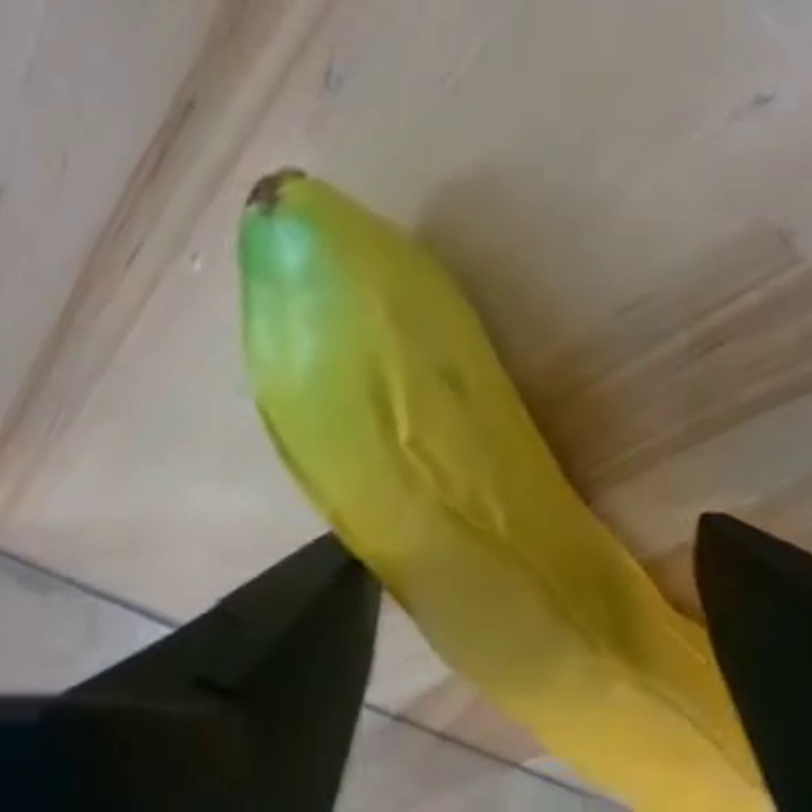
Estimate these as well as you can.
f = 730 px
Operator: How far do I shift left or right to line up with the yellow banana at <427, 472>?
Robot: About 1.6 cm to the left, I think.
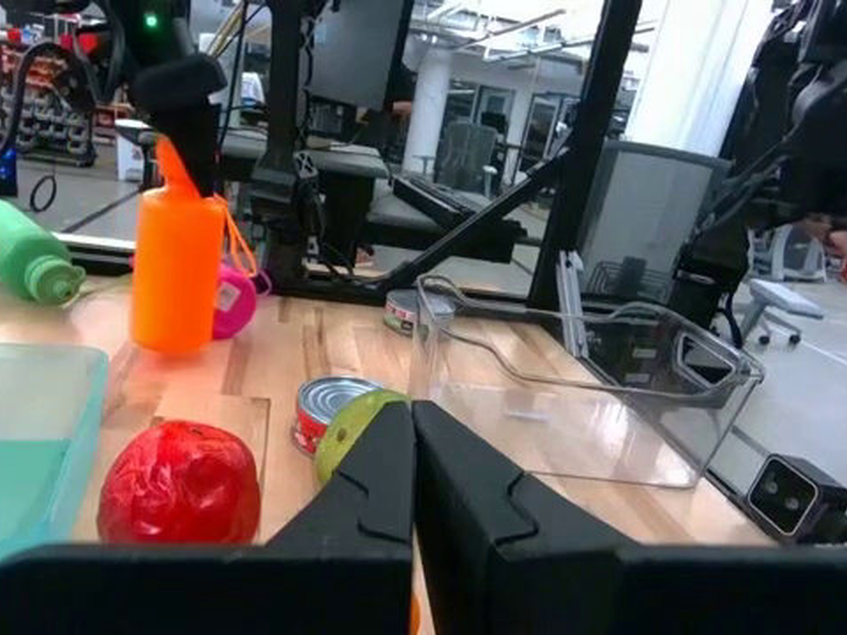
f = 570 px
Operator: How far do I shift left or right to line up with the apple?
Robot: About 9.5 cm to the left, I think.
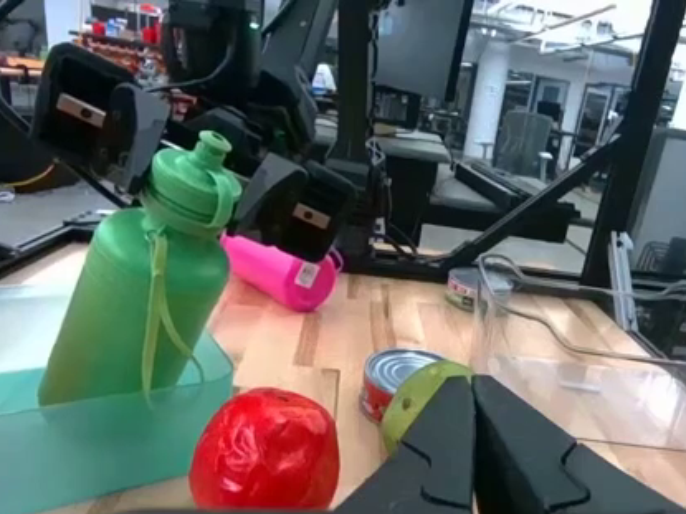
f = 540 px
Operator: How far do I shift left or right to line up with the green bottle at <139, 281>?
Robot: About 15.1 cm to the left, I think.
